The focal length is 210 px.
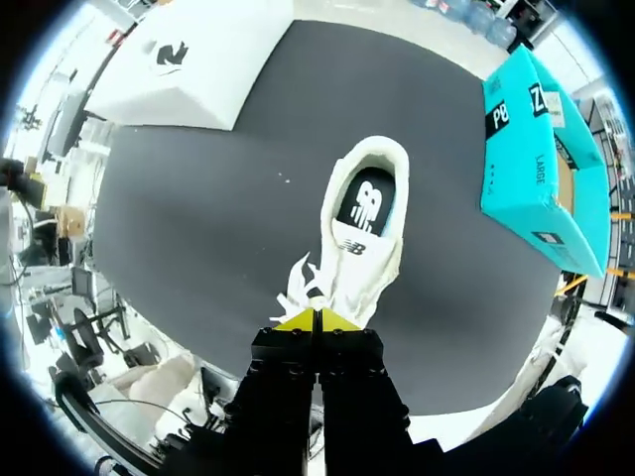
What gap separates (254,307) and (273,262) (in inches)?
3.03

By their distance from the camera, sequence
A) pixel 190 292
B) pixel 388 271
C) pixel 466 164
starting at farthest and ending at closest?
1. pixel 190 292
2. pixel 466 164
3. pixel 388 271

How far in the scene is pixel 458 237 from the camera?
10.39 inches

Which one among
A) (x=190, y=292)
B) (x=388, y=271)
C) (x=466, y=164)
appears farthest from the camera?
(x=190, y=292)

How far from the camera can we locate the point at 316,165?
0.273 m

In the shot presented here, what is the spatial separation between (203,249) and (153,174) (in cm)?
19.2

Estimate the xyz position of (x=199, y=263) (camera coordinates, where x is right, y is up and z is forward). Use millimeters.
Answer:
(-187, -46, 289)

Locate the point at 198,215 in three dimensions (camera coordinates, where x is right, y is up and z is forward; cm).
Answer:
(-18.6, 2.8, 28.6)

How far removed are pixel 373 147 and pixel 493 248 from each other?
27.8cm

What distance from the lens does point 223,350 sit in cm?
29.3

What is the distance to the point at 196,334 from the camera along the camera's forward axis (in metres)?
0.296

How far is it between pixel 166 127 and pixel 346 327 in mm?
443

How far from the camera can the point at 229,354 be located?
29.2 cm

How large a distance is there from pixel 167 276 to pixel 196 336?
0.120 meters

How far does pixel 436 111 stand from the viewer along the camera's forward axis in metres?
0.258

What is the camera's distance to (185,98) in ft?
0.552

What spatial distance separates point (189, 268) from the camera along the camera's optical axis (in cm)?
29.1

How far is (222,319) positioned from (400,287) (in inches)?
10.80

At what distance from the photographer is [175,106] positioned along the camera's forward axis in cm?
19.1

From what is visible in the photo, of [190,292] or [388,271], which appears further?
[190,292]

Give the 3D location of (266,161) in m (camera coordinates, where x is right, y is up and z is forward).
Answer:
(-0.074, 0.102, 0.277)

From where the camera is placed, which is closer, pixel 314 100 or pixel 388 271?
pixel 388 271

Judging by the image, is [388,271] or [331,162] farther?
[331,162]
